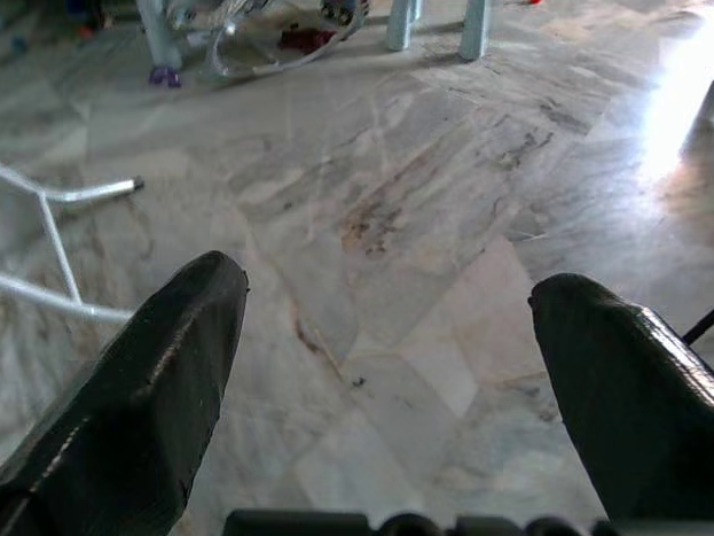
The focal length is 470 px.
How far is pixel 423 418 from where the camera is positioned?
0.795m

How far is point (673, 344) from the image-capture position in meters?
0.069

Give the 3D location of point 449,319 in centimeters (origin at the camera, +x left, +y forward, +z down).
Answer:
(-18.1, 91.2, 10.1)

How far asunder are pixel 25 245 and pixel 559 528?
1.223m

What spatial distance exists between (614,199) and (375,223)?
0.596 meters

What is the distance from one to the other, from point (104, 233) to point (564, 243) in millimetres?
1025

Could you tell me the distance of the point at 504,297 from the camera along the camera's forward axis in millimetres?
944

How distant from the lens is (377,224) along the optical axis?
41.85 inches

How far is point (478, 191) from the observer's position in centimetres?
113.9

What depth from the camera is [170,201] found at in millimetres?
1100

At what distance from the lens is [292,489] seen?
72.4 centimetres

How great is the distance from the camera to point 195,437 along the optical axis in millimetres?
75

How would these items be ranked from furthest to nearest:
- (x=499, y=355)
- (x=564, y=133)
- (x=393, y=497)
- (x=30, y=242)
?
1. (x=564, y=133)
2. (x=30, y=242)
3. (x=499, y=355)
4. (x=393, y=497)

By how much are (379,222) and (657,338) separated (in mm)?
1002

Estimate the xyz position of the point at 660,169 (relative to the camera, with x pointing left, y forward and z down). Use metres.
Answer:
(-0.793, 1.212, -0.257)

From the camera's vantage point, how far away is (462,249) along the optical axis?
3.351 ft

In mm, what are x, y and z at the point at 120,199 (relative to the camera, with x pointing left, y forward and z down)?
(563, 1104, -164)

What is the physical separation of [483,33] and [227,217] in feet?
3.414

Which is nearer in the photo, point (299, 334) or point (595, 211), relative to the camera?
point (299, 334)

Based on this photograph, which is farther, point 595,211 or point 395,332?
point 595,211

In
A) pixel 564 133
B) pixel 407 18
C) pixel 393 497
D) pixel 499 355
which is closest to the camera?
pixel 393 497

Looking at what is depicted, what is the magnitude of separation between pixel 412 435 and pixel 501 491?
6.23 inches

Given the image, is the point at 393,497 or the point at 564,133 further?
the point at 564,133
